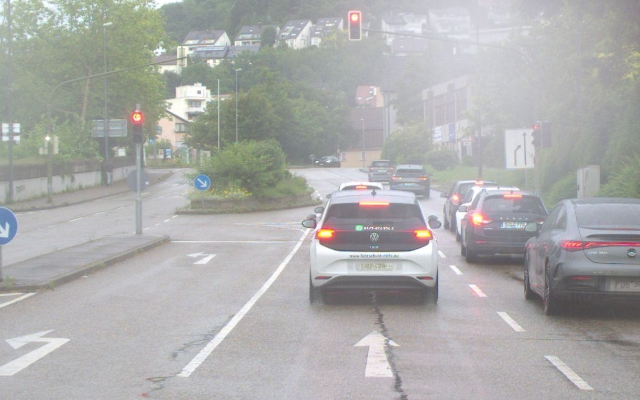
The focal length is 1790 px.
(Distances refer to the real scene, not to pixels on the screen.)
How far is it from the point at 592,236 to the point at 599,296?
73 centimetres

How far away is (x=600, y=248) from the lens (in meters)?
21.8

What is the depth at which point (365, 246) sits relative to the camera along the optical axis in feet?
77.7

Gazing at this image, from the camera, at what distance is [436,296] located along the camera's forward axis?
23.7 m

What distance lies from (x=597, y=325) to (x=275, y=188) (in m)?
47.1

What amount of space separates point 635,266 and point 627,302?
1.48 feet

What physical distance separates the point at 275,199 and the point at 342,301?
1734 inches

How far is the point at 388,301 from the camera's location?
23926 mm

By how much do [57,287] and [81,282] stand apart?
189cm

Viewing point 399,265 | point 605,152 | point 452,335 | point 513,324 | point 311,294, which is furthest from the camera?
point 605,152

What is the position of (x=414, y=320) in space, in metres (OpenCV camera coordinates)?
(1.15, 1.45, 21.84)

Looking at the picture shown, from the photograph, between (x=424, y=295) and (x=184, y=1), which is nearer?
(x=424, y=295)

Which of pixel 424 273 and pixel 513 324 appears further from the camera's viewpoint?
pixel 424 273

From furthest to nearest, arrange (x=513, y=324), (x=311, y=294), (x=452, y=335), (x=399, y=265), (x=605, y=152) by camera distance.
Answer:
(x=605, y=152) > (x=311, y=294) > (x=399, y=265) > (x=513, y=324) > (x=452, y=335)

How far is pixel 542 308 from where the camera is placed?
23875 millimetres

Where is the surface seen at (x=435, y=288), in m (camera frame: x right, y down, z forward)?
(1.52, 1.16, 23.64)

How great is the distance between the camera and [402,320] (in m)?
21.8

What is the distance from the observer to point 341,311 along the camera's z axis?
924 inches

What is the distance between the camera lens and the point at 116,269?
3245 centimetres

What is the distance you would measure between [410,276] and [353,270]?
0.75 metres

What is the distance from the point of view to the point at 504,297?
26.1 m

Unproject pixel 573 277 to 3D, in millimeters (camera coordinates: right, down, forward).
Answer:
(3102, 943, 21866)

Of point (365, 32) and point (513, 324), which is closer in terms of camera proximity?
point (513, 324)
